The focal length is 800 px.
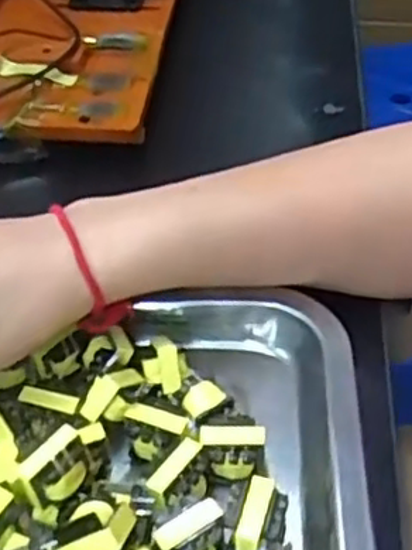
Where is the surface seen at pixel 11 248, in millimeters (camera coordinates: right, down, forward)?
(-76, -11, 309)

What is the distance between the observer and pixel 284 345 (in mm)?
360

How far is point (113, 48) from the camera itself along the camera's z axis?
1.700ft

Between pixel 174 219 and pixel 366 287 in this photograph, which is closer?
pixel 174 219

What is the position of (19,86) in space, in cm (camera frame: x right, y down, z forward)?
(-11.4, -11.5, 47.8)

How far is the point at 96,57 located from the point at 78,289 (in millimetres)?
248

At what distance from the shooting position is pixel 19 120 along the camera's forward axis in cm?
45.6

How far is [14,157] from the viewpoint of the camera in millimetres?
463

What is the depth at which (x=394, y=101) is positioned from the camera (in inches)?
36.60

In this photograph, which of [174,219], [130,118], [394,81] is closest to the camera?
[174,219]

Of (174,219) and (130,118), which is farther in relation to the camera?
(130,118)

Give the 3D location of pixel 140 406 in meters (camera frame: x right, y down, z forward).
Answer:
(-0.026, 0.051, 0.321)

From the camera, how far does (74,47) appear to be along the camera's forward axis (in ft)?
1.628

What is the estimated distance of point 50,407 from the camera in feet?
1.066

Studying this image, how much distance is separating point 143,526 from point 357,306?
0.496 ft

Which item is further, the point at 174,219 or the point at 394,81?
the point at 394,81

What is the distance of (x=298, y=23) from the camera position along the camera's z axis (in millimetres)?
603

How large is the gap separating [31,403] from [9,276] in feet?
0.183

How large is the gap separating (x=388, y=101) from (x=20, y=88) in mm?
564

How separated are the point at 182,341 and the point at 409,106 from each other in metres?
0.650

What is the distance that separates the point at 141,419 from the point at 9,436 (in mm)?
51

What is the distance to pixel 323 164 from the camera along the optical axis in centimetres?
35.5

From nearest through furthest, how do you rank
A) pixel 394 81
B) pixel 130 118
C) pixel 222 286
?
pixel 222 286, pixel 130 118, pixel 394 81
